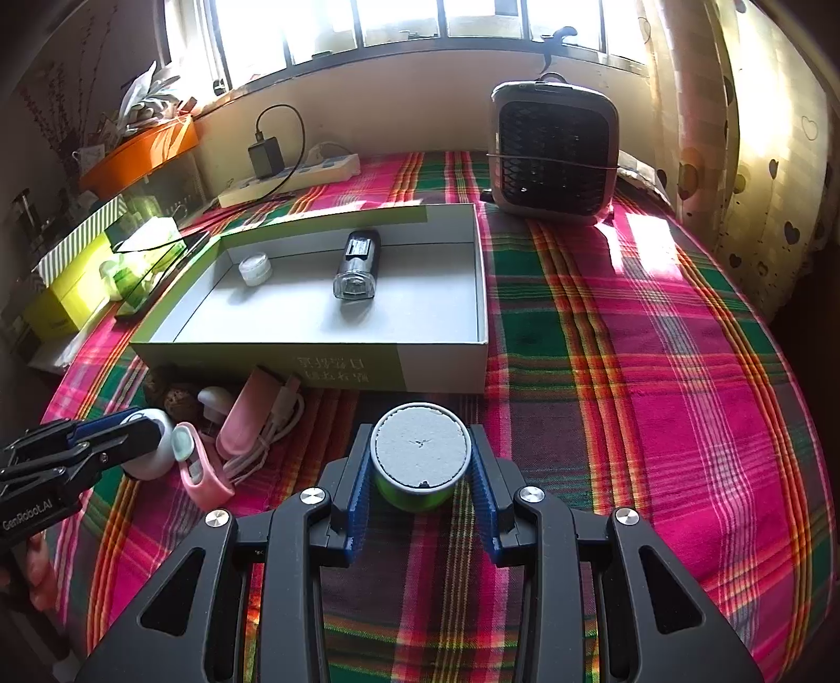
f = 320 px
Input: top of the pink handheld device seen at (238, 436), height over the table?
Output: Its top is 2.3 cm up.
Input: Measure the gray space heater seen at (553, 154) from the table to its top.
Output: It stands 12.6 cm high.
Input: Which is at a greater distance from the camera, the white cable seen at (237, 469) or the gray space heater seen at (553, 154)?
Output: The gray space heater is more distant.
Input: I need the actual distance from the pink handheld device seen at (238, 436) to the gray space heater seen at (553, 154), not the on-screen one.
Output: Looks like 29.5 cm.
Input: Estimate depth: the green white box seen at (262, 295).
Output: 23.6 cm, roughly.
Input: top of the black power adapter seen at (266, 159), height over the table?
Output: It reaches 9.0 cm.
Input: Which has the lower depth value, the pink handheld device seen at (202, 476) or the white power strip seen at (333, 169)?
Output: The pink handheld device, it seems.
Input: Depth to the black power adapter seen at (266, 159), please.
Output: Close to 41.4 cm.
